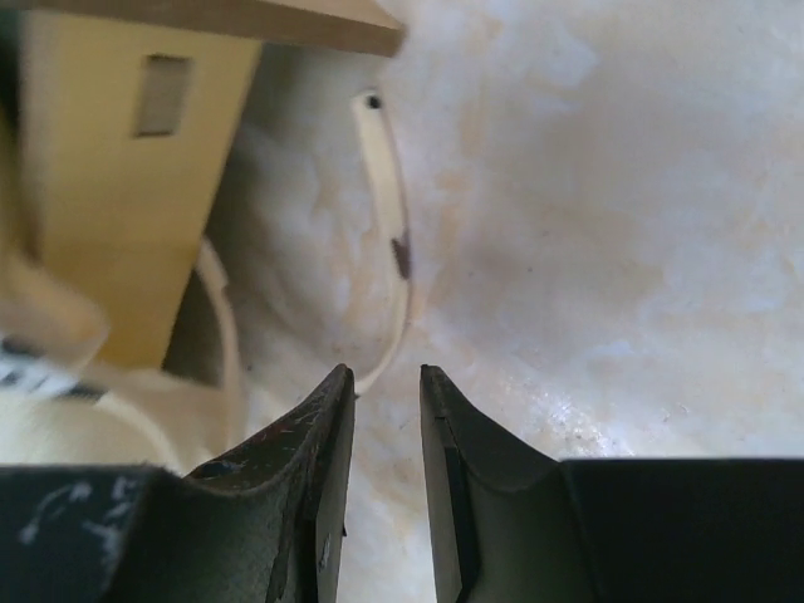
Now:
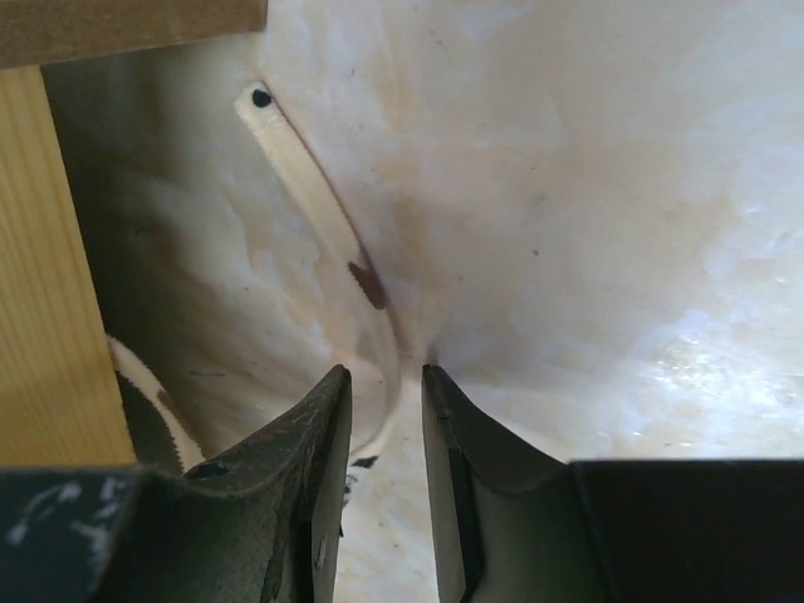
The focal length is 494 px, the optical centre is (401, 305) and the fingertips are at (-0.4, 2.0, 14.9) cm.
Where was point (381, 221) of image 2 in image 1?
[428, 215]
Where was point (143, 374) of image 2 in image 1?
[216, 272]
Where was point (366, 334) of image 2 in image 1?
[383, 297]
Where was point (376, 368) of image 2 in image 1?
[381, 328]
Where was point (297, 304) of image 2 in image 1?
[335, 259]
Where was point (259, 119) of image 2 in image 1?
[364, 116]
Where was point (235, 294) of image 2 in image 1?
[285, 236]
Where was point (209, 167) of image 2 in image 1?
[308, 135]
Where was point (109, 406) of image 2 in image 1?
[173, 286]
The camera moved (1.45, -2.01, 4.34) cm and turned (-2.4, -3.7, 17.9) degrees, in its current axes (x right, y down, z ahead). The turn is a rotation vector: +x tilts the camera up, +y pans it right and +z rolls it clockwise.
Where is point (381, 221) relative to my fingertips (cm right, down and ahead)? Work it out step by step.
Same point in image 1: (428, 215)
Lens distortion: small
With the camera's turn undone = (428, 215) rotated by (2.4, 3.7, -17.9) degrees = (427, 184)
Shift in x = 427 − 381 = 46 px
Pixels from centre = 427 − 401 = 26 px
Depth = (focal length × move right − pixels from centre × move ahead) ÷ shift = (494 × 1.45 − 26 × 4.34) ÷ 46 = (716.3 − 112.84) ÷ 46 = 603.46 ÷ 46 = 13.1 cm
Right of the camera = (x − centre x) × depth ÷ focal length = (381 − 401) × 13.1 ÷ 494 = -0.5 cm
Down from the camera = (y − centre y) × depth ÷ focal length = (221 − 305) × 13.1 ÷ 494 = -2.2 cm
From the fingertips = (right, down, depth) − fingertips = (-0.5, -2.2, 13.1) − (-0.4, 2.0, 14.9) = (-0.1, -4.2, -1.8) cm
Would the fingertips close on that exact spot? no
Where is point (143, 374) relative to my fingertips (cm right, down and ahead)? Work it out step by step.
Same point in image 1: (216, 272)
Lens distortion: small
With the camera's turn undone = (216, 272) rotated by (2.4, 3.7, -17.9) degrees = (247, 305)
Shift in x = 247 − 143 = 104 px
Pixels from centre = 247 − 401 = -154 px
Depth = (focal length × move right − pixels from centre × move ahead) ÷ shift = (494 × 1.45 − (-154) × 4.34) ÷ 104 = (716.3 − (-668.36)) ÷ 104 = 1384.66 ÷ 104 = 13.3 cm
Right of the camera = (x − centre x) × depth ÷ focal length = (143 − 401) × 13.3 ÷ 494 = -6.9 cm
Down from the camera = (y − centre y) × depth ÷ focal length = (374 − 305) × 13.3 ÷ 494 = 1.9 cm
From the fingertips = (right, down, depth) − fingertips = (-6.9, 1.9, 13.3) − (-0.4, 2.0, 14.9) = (-6.5, -0.1, -1.6) cm
Would the fingertips close on that exact spot? no
